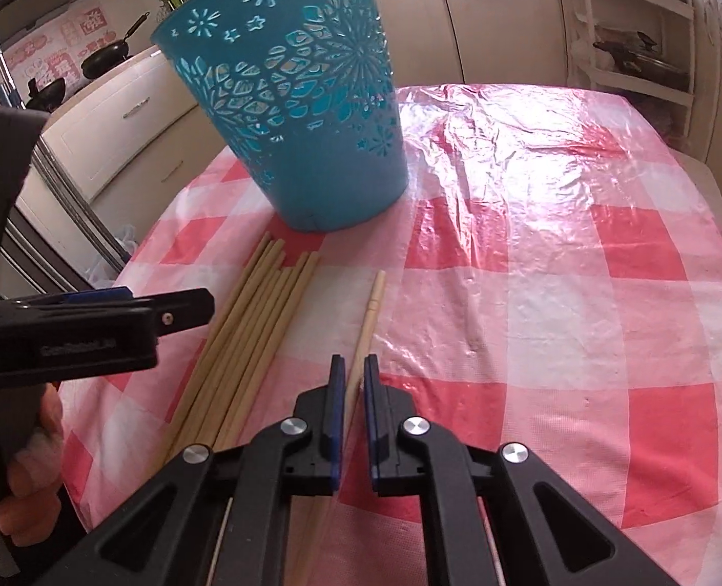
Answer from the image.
Input: State how much farther from the camera point (307, 64) is than point (581, 483). Give it in m. Number only.
Output: 0.035
Input: State how much farther from the camera point (265, 177) is than point (152, 336). Give it in m. Number only.
Output: 0.083
Input: State how much farther from the camera point (465, 99) is than point (625, 264). Give it in m. Number only.
Output: 0.148
Input: Depth reading at point (195, 88)? Give it in m. Number only.
Output: 0.120
Input: What's the 3D distance point (465, 99) to point (307, 64)? Give it in m. Number only.
Output: 0.228
